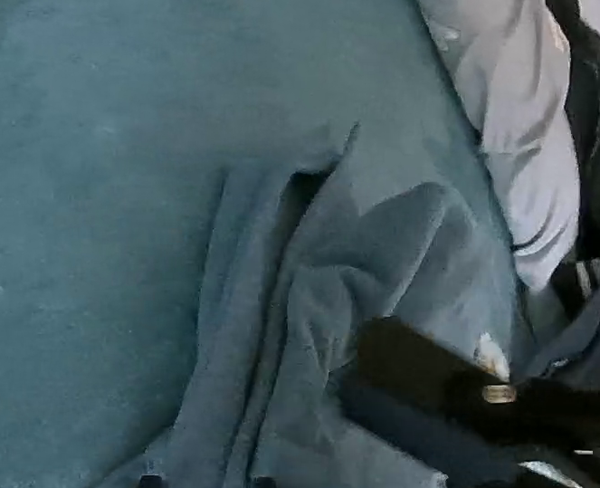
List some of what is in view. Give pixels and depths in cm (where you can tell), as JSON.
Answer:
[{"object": "light blue fleece garment", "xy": [286, 300]}, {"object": "grey pillow", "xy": [493, 19], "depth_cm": 44.0}]

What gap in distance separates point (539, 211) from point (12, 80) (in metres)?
0.426

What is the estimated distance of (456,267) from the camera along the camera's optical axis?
247 mm

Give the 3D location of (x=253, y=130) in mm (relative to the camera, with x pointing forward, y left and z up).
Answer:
(285, 19, 48)

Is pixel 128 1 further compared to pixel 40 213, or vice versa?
pixel 128 1

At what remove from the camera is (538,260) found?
1.742ft

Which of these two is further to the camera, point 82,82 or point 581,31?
point 581,31

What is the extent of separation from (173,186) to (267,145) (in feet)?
0.211

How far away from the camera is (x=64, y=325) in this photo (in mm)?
192

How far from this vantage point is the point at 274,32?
0.310 m

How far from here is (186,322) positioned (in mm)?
236

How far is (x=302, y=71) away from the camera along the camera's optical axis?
324 millimetres

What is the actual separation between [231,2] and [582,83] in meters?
0.355

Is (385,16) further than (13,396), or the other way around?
(385,16)

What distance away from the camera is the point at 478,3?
43.3 cm

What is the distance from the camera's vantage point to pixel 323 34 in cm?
34.8

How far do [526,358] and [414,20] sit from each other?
0.287 metres

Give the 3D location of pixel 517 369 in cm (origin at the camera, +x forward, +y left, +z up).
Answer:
(52.6, -17.8, -9.8)
